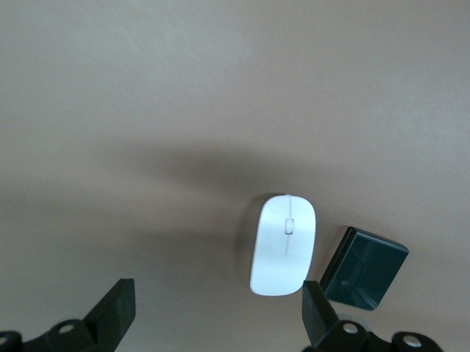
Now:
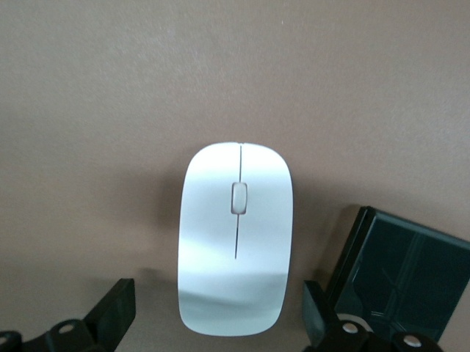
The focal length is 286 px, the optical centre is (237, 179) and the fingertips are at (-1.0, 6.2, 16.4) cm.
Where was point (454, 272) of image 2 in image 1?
[393, 260]
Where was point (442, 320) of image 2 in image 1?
[384, 286]
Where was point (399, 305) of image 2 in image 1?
[361, 276]
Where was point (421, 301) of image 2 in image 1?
[374, 276]
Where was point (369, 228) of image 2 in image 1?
[352, 240]
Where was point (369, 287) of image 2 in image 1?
[344, 265]
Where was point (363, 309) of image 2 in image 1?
[337, 279]
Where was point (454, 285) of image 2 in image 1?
[393, 267]
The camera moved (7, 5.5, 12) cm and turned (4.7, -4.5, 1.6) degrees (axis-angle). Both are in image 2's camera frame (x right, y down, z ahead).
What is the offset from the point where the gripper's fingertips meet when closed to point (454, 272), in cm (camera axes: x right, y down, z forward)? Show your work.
Match in image 1: (393, 260)
Lens distortion: small, but the point shifts too little to triangulate reliably
Depth ≈ 15.8 cm
Right of the camera = (x - centre x) * depth / focal length = (454 - 237) * 15.8 / 286 = 12.0 cm
Down from the camera = (y - centre y) * depth / focal length = (272 - 179) * 15.8 / 286 = 5.1 cm
From the fingertips = (right, down, depth) - fingertips = (12.0, 5.1, 15.8) - (-1.0, 6.2, 16.4) = (13.0, -1.1, -0.6) cm
Would the fingertips close on that exact spot? no
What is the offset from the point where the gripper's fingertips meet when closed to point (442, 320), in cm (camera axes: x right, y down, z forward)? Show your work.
Match in image 1: (384, 286)
Lens distortion: small, but the point shifts too little to triangulate reliably
Depth ≈ 16.3 cm
Right of the camera ≈ 11.8 cm
Down from the camera ≈ 8.2 cm
From the fingertips = (right, down, depth) - fingertips = (11.8, 8.2, 16.3) - (-1.0, 6.2, 16.4) = (12.8, 2.0, -0.1) cm
Would the fingertips close on that exact spot? no
